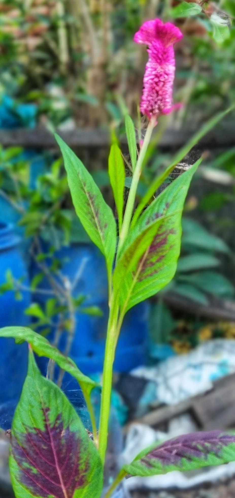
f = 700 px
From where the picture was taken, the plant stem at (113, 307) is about 21 in away.
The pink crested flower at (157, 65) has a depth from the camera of 20 in.
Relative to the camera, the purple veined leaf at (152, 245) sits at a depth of 21 in.
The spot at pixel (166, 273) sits 21 in from the camera.
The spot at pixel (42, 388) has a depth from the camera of 20 in.
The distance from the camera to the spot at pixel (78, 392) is 22 in.
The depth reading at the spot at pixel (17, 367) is 30 in.
